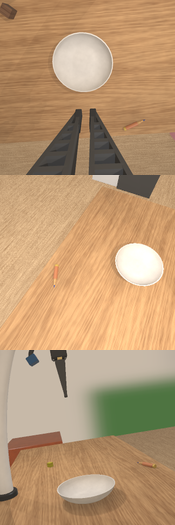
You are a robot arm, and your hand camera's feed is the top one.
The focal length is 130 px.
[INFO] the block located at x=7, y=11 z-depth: 37.3 cm
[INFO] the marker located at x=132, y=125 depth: 53.8 cm
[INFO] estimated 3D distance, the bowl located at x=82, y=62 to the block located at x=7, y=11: 25.2 cm
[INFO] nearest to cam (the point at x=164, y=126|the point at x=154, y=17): the point at x=154, y=17
